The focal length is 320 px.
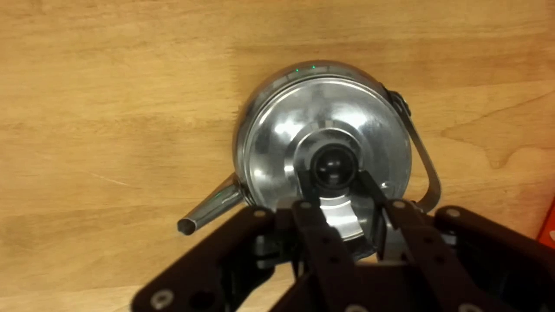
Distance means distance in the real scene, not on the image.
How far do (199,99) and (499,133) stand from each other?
0.25m

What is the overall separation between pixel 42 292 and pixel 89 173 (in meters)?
0.13

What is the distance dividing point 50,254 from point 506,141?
40.5 cm

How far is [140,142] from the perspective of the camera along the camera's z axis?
25.9cm

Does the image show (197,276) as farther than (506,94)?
No

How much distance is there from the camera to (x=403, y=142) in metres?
0.18

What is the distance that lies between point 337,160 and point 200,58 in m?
0.14

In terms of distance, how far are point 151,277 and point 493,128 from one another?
32.3cm

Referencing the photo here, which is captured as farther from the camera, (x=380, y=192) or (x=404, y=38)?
(x=404, y=38)

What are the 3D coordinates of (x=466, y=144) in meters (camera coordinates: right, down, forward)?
(0.157, -0.011, 0.265)

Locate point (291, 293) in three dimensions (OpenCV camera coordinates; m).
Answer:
(0.004, 0.037, 0.086)

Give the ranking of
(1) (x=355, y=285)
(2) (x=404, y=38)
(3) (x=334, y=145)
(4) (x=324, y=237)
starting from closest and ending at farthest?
1. (1) (x=355, y=285)
2. (4) (x=324, y=237)
3. (3) (x=334, y=145)
4. (2) (x=404, y=38)

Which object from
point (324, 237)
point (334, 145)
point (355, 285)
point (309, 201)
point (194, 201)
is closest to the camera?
point (355, 285)

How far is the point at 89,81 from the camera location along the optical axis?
0.25 m

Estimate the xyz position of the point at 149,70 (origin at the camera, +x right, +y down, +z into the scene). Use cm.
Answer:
(-9.9, -6.7, 24.5)

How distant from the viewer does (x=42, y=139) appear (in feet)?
0.84

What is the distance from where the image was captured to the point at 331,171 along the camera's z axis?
0.16 meters

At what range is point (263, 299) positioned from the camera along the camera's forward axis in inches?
11.83

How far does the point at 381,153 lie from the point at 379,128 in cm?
1.4

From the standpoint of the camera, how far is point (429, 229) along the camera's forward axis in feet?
0.34

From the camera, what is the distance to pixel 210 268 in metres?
0.09

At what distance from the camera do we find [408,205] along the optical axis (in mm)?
129

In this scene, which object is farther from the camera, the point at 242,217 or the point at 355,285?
the point at 242,217
